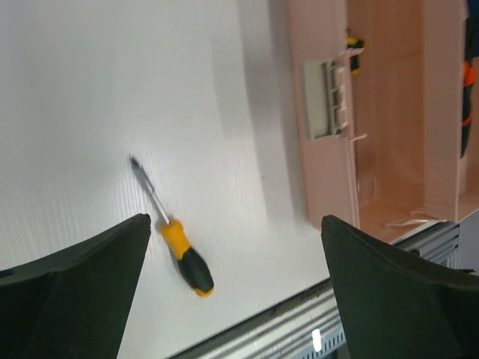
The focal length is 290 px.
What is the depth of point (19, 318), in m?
0.062
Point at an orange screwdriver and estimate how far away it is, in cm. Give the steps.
Position in the image: (191, 265)
Opposite edges: (160, 230), (179, 221)
Span in pixels = √((179 - 160)² + (230 - 221)²) = 21 px
Real span ≈ 2.4 cm
Depth = focal length × real span / span in pixels = 290 × 2.4 / 21 = 33.1 cm
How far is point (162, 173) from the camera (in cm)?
34.5
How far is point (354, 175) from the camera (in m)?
0.367
